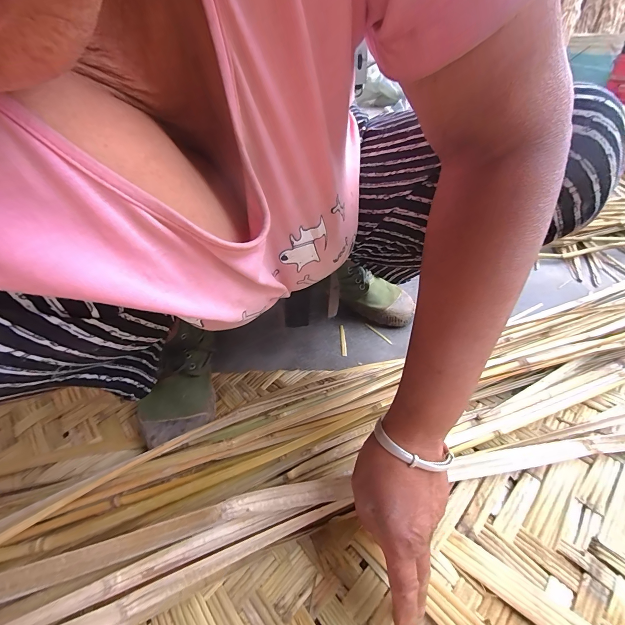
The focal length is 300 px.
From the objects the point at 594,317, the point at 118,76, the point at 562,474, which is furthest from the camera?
the point at 594,317

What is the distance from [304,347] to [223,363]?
5.24 inches

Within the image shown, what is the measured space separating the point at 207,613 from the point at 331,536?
0.125 metres

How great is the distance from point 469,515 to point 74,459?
459 millimetres

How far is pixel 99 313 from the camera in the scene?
158mm

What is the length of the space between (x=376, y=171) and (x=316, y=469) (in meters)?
0.319

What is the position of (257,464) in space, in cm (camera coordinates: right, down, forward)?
(-5.5, 15.4, 30.8)

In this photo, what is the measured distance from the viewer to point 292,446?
32.1 centimetres

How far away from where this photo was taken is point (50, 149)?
0.351 feet

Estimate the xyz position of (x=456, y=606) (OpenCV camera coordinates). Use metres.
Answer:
(0.121, 0.248, 0.255)

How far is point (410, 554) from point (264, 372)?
295 millimetres

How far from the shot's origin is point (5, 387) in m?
0.145

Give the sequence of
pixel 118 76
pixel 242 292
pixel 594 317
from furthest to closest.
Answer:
pixel 594 317
pixel 242 292
pixel 118 76

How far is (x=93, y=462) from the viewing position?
1.221 ft

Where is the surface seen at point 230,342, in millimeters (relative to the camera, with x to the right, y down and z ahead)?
(-141, 51, 526)

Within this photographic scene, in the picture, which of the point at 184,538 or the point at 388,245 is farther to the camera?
the point at 388,245

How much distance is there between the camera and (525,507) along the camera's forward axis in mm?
312

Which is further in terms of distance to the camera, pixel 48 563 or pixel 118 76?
pixel 48 563

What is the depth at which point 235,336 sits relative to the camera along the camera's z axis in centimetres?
53.6

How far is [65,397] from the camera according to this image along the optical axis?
44.5 centimetres

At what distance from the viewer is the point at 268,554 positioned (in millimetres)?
295

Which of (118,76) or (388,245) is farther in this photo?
(388,245)

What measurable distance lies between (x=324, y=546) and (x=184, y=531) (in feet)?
0.438
